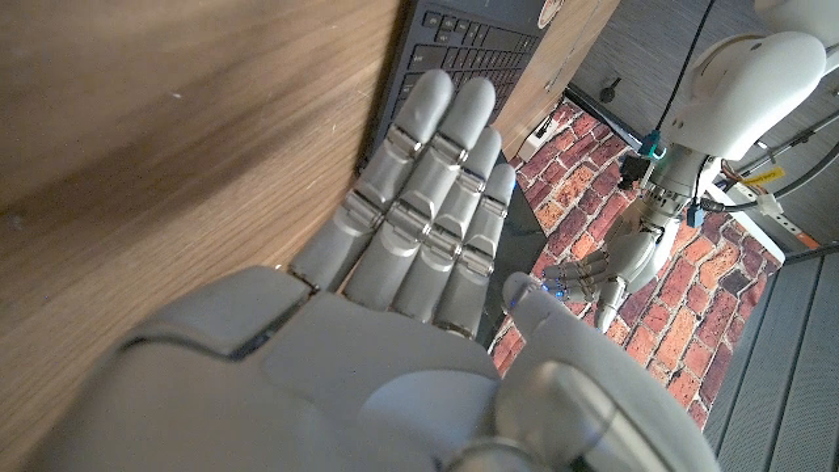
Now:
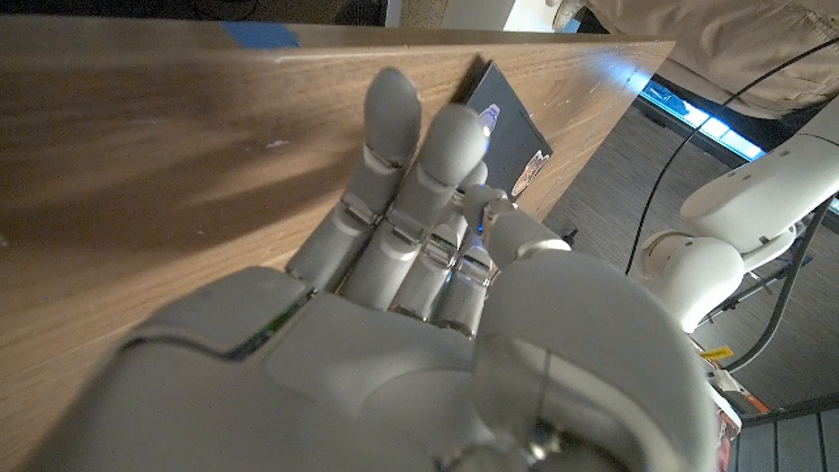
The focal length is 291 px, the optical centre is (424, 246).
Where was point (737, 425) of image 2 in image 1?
[779, 261]
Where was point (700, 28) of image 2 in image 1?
out of view
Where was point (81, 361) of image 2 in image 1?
[128, 244]
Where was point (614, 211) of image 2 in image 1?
[670, 44]
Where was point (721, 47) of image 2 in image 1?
out of view
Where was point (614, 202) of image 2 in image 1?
[671, 30]
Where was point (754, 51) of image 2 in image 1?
out of view
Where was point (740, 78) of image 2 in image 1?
out of view
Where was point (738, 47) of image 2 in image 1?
out of view
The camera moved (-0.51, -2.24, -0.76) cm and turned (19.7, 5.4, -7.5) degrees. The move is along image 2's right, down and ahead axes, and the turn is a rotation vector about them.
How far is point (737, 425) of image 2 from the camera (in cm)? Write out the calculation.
Same point in image 1: (779, 261)
Lens distortion: small, but non-square pixels can throw off triangulation
Depth ≈ 95.0 cm
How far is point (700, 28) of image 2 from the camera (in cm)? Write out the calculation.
Same point in image 1: out of view, so can't triangulate
Depth ≈ 81.9 cm
